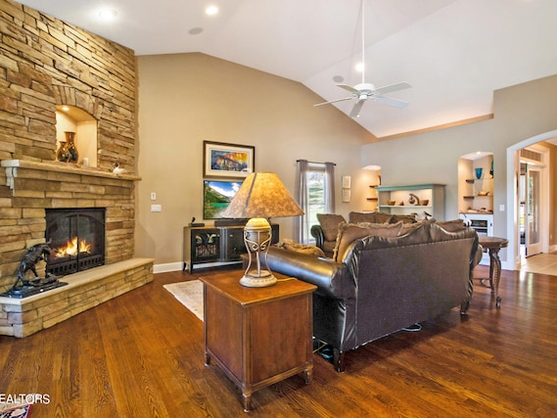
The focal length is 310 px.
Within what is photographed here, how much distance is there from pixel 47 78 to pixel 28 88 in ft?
0.98

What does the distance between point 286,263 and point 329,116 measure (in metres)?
6.27

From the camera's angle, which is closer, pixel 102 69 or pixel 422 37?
pixel 102 69

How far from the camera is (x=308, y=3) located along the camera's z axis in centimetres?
453

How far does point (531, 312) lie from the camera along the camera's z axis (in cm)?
352

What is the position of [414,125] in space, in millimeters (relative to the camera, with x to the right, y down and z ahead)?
(3412, -2091, 7766)

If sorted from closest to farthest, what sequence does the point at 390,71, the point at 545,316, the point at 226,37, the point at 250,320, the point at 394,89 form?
1. the point at 250,320
2. the point at 545,316
3. the point at 394,89
4. the point at 226,37
5. the point at 390,71

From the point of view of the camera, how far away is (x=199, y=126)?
5.88m

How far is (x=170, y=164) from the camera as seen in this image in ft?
18.3

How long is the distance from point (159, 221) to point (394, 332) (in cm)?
425

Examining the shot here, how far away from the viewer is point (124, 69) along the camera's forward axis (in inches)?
190

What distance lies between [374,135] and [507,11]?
437 centimetres

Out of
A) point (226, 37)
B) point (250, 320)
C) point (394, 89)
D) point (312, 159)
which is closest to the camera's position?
point (250, 320)

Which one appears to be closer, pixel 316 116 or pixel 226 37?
pixel 226 37

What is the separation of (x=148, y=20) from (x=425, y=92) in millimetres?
5452

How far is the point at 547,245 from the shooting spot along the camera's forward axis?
25.6 feet

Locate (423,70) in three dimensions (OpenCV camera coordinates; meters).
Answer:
(2.83, -2.70, 6.05)

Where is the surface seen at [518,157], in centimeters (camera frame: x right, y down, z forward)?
(469, -102, 607)

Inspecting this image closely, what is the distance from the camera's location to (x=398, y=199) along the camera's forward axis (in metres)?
8.08

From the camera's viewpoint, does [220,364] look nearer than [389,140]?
Yes

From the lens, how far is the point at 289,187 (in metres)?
7.27

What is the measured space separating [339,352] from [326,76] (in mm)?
6193

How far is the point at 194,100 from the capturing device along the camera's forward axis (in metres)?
5.81
